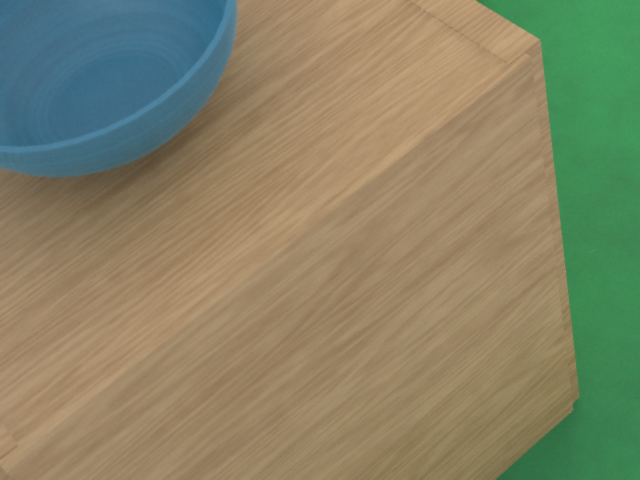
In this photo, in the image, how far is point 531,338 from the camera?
603 millimetres

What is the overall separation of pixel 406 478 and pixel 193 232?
0.22 meters

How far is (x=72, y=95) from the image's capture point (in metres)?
0.51

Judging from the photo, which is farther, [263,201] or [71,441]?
[263,201]

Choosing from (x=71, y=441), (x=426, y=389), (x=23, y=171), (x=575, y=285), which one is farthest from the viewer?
(x=575, y=285)

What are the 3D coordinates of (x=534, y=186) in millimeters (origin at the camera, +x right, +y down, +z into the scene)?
(98, -24, 519)

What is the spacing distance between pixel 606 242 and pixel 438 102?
0.34m

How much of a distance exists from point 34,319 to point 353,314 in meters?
0.13

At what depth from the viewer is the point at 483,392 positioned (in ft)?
1.98

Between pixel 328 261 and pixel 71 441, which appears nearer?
pixel 71 441

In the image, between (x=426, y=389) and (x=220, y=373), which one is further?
(x=426, y=389)

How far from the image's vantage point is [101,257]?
450mm

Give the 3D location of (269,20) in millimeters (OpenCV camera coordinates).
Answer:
(-23, -99, 513)

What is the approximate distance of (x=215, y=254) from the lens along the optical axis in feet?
1.44

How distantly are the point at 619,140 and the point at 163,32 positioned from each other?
409 millimetres

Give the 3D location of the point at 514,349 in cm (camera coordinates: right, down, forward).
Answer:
(10.2, 5.7, 59.8)

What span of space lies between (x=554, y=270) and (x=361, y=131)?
0.17m

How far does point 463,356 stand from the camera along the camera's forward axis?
0.57 m

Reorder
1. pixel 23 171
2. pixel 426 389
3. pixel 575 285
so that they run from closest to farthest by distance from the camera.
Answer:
1. pixel 23 171
2. pixel 426 389
3. pixel 575 285

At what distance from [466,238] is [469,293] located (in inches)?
1.53

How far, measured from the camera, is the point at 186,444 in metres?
0.46

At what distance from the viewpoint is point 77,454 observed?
1.387 ft

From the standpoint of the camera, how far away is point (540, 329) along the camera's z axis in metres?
0.60
